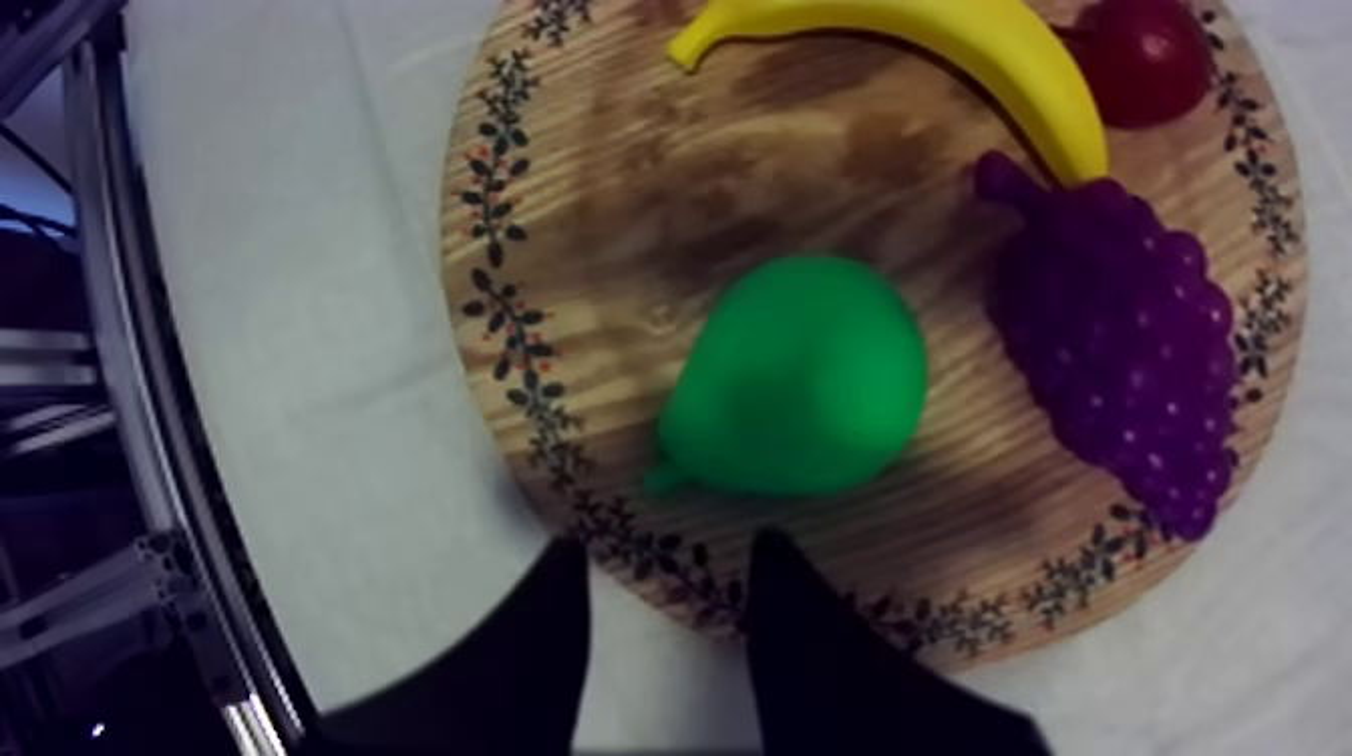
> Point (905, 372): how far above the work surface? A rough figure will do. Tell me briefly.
It's 5 cm up.
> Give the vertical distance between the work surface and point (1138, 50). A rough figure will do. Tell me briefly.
Its height is 4 cm.
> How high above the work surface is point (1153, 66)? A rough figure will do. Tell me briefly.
It's 4 cm up.
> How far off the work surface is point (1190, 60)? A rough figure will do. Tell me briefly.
Its height is 4 cm.
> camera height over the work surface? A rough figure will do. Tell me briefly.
It's 25 cm up.
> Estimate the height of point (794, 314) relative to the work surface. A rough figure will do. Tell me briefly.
It's 6 cm up.
